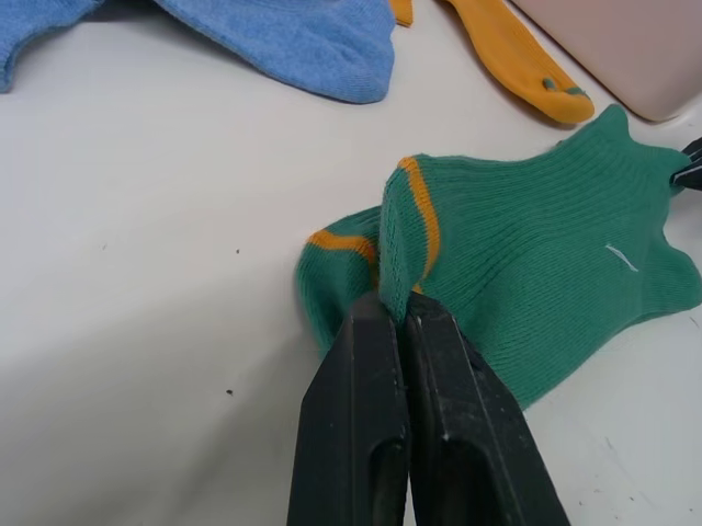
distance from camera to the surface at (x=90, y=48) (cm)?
13.7 cm

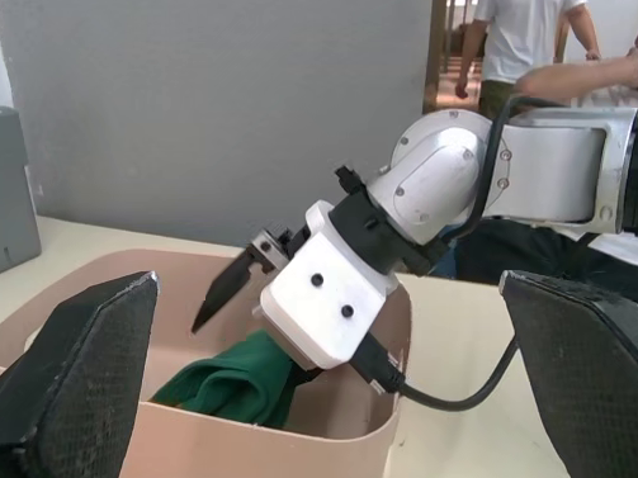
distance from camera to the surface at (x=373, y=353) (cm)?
23.4 cm

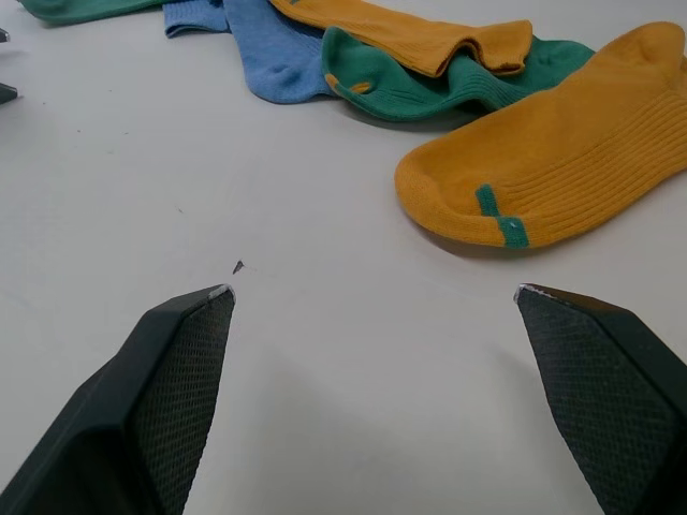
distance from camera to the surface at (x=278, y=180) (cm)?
19.6 cm

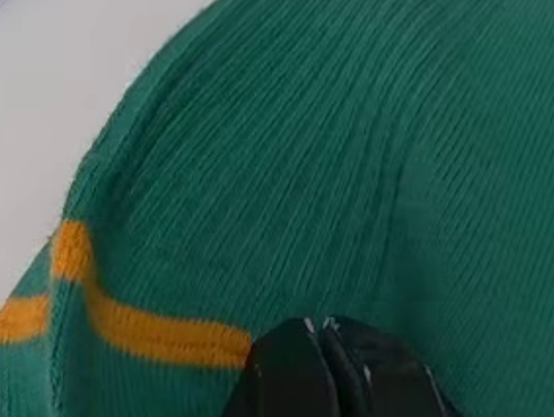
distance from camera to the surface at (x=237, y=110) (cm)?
11.7 cm

